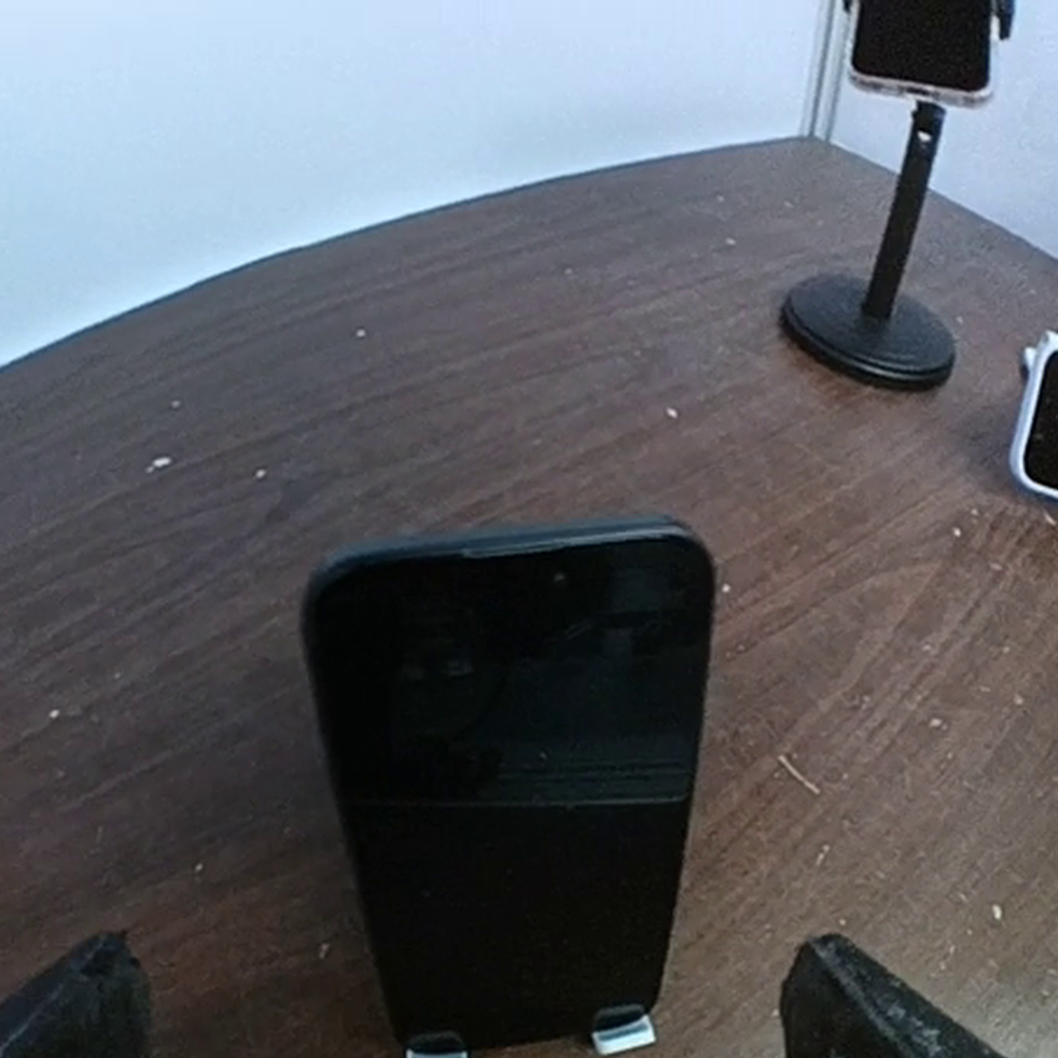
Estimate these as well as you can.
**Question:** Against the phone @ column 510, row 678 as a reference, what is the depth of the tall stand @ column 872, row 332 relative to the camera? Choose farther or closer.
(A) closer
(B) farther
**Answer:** B

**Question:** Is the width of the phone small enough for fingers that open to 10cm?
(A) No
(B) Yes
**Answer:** B

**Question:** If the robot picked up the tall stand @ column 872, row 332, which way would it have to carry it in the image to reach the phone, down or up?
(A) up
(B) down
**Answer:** B

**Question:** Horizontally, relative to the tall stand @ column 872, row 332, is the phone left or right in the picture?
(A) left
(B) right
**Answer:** A

